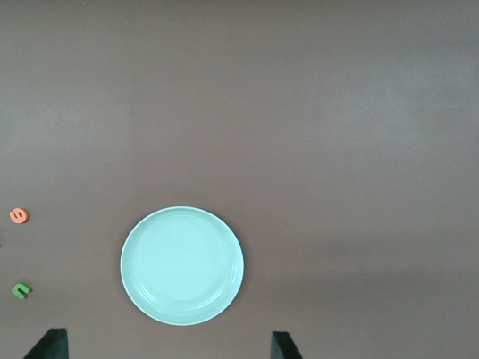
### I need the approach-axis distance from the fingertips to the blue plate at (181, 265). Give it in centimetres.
40.8 cm from the fingertips.

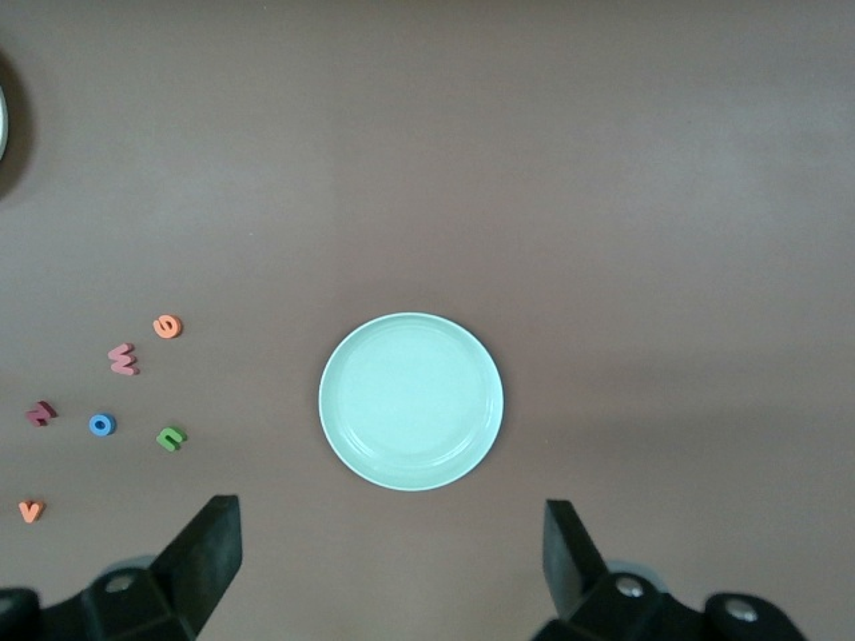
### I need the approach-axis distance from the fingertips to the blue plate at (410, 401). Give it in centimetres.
40.8 cm from the fingertips.

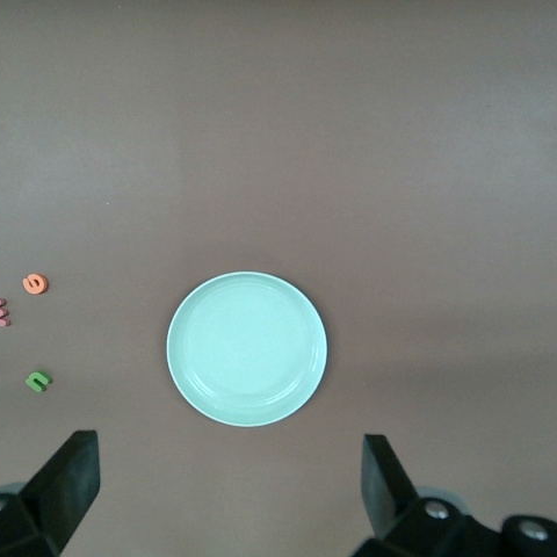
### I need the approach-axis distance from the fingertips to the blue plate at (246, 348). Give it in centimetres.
40.8 cm from the fingertips.

